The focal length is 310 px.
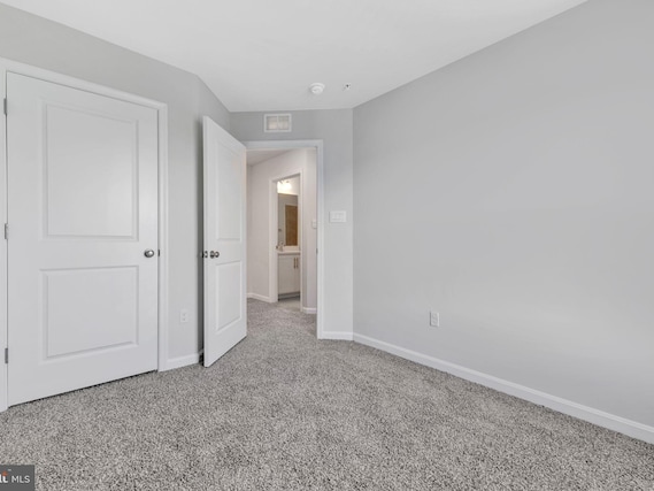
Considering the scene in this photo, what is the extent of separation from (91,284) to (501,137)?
115 inches

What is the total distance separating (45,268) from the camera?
1872 mm

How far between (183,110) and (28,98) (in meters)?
0.92

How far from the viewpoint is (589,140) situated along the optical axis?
1715 millimetres

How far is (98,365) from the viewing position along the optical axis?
6.77ft

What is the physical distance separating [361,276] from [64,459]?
2.37 meters

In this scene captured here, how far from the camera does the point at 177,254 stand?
241cm

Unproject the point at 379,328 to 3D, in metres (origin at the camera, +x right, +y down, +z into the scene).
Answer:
(0.50, 0.78, 2.89)

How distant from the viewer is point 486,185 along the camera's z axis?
214 centimetres

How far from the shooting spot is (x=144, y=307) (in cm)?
225

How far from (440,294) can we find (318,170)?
66.1 inches

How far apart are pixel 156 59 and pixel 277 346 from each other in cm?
258

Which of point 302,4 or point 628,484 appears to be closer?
point 628,484

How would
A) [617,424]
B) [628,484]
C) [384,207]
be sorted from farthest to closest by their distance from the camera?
[384,207] → [617,424] → [628,484]

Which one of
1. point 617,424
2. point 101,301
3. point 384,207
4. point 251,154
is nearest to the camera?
point 617,424

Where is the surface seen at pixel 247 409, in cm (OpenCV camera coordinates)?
(-46, 96, 178)

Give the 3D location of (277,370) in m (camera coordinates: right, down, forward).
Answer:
(-0.38, 0.96, 2.35)

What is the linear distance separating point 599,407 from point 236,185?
3.04 metres

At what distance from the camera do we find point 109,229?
210 cm

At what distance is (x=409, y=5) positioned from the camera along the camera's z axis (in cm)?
176

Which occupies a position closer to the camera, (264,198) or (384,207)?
(384,207)

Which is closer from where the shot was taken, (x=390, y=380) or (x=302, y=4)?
(x=302, y=4)

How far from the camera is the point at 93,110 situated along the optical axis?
2029 mm
